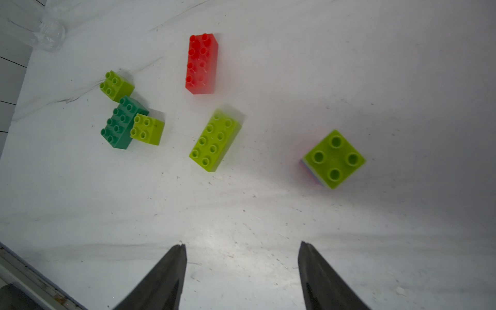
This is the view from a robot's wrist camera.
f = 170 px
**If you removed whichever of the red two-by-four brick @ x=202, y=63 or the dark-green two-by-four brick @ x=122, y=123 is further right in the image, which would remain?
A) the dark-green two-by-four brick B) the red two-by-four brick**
A)

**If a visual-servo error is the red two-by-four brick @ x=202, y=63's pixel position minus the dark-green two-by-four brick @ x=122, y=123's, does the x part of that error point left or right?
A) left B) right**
B)

